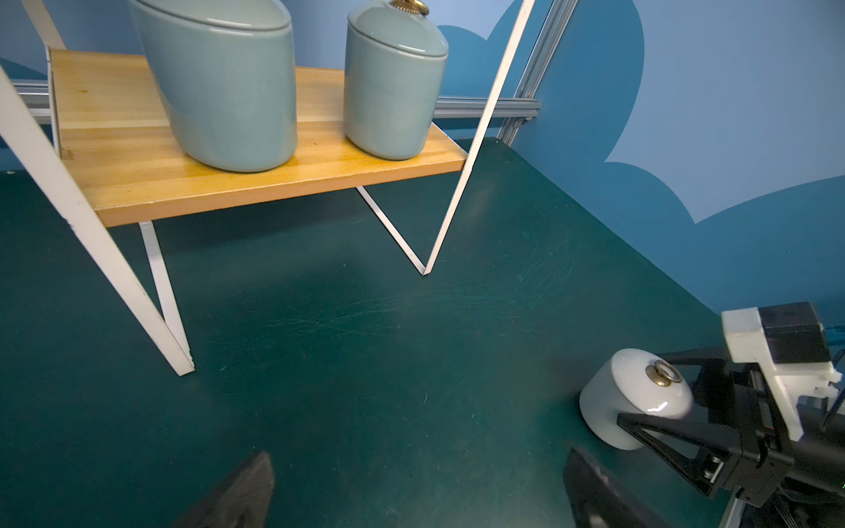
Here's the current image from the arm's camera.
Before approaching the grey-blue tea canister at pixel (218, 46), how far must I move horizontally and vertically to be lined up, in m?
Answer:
0.095 meters left and 0.121 meters up, then it's aligned.
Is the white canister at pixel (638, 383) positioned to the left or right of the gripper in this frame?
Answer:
Right, judging by the image.
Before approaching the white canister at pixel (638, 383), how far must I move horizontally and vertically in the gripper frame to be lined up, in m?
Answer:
To center the white canister at pixel (638, 383) on the tool axis, the gripper moves 0.213 meters right and 0.117 meters down.
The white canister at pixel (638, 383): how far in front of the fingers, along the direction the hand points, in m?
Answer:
0.152 meters along the approach axis.
